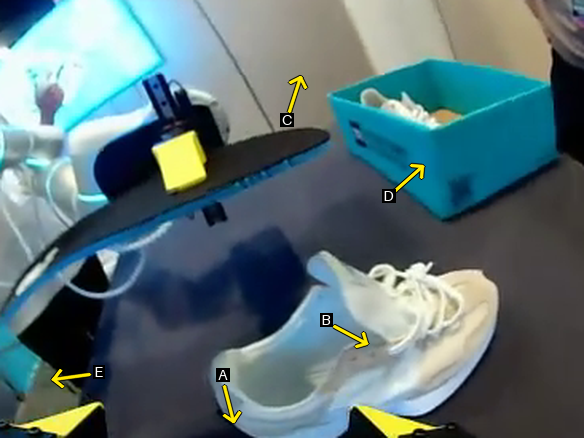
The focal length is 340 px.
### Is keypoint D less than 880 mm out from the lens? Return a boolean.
True

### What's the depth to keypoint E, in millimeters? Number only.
1633

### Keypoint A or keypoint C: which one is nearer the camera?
keypoint A

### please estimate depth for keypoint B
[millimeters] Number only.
224

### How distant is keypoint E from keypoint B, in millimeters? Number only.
2355

